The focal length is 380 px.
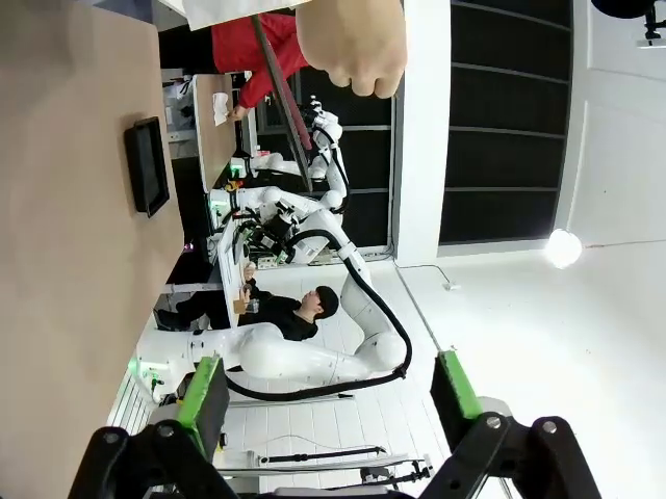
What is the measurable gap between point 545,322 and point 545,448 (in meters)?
4.80

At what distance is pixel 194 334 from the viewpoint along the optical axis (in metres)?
0.96

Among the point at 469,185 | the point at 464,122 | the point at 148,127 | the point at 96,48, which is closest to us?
the point at 96,48

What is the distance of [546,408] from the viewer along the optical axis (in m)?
3.01

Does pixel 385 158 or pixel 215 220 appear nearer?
pixel 215 220

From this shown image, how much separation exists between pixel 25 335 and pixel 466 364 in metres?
3.88

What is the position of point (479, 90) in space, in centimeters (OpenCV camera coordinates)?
(198.8, -222.5, 450.4)

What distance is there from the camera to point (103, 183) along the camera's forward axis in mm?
525

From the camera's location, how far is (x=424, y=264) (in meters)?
5.43

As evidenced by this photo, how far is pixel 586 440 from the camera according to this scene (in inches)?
103.07

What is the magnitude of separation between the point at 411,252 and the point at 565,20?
435.7 cm

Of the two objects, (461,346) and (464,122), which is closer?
(461,346)

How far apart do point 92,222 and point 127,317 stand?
7.41 inches

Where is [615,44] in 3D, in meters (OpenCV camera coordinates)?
(3.776, -2.816, 3.391)

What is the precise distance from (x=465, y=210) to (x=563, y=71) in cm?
272.4

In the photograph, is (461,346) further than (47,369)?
Yes

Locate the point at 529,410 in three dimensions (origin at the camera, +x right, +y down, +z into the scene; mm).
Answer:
(1857, 1463, 3011)

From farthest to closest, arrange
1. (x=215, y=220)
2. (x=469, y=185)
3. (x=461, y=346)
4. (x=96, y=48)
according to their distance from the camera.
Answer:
(x=469, y=185) > (x=461, y=346) > (x=215, y=220) > (x=96, y=48)

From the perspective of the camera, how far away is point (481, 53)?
13.964ft

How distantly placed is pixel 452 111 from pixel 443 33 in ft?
3.58

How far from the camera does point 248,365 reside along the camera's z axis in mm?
919

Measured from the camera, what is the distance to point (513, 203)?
5364 millimetres

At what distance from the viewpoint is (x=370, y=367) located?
0.96 m
